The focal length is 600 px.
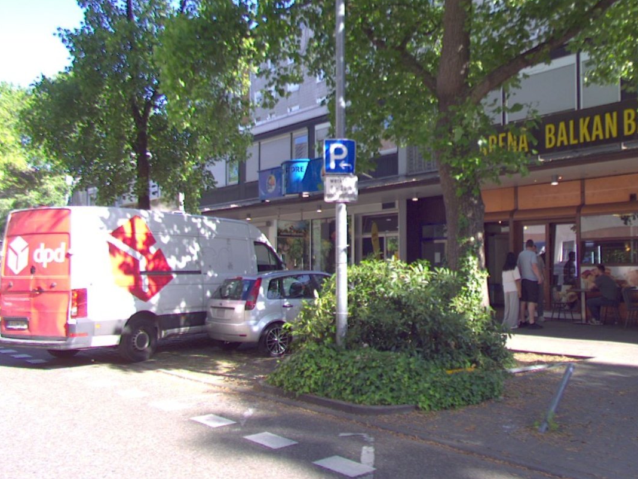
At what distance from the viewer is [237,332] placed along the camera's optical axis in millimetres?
10228

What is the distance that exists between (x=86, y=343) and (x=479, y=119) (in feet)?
21.9

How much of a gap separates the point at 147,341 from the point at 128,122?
752 cm

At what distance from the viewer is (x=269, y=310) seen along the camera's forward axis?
408 inches

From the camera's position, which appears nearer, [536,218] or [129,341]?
[129,341]

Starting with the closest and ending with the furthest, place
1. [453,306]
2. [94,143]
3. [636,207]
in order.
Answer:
1. [453,306]
2. [636,207]
3. [94,143]

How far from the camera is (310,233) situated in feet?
73.2

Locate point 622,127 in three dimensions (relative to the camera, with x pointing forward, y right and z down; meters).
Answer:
(11.01, 5.92, -2.14)

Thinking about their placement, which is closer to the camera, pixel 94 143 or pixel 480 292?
pixel 480 292

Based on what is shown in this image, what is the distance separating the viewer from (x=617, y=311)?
12.8 meters

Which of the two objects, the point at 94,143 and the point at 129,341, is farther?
the point at 94,143

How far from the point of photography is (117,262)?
33.4 feet

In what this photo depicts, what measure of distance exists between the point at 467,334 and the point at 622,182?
26.8 feet

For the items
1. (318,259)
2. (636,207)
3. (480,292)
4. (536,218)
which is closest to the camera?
(480,292)

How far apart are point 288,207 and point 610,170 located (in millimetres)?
10480

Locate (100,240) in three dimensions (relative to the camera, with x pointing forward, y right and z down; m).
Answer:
(10.00, -3.41, 0.01)

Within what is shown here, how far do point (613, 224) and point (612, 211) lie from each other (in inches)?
416

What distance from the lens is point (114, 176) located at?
18567mm

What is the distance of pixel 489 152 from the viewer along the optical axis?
27.4 feet

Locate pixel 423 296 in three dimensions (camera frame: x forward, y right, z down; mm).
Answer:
(7109, 1270, 676)

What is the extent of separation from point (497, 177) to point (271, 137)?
16.8 meters

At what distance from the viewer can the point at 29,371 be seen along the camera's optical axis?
392 inches

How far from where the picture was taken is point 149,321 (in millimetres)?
10914
